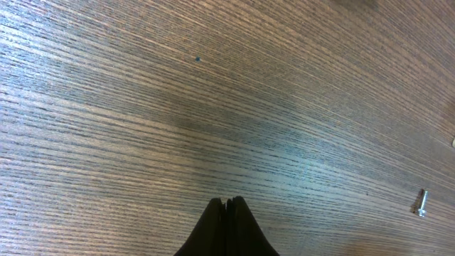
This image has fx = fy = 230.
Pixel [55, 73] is 0 mm above the table.
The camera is 111 mm above the table.
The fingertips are 29 mm off the table.
